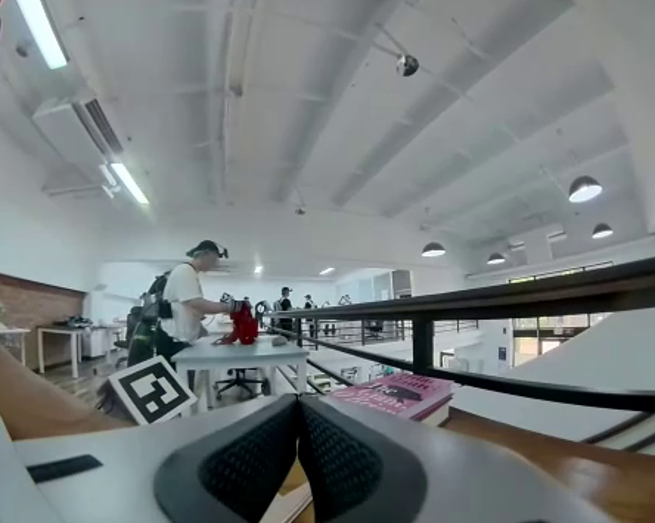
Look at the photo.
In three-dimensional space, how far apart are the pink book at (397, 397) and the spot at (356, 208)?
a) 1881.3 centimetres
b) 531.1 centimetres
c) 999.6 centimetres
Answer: b)
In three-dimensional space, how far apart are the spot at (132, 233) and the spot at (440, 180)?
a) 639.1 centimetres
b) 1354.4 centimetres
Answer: a)
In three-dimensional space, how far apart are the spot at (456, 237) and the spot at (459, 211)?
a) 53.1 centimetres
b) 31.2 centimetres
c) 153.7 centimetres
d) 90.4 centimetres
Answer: c)
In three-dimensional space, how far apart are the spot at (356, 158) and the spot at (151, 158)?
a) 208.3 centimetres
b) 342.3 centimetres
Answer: b)
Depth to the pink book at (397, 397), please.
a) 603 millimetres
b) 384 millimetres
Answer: b)
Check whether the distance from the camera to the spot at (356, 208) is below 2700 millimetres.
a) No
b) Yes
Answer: a)
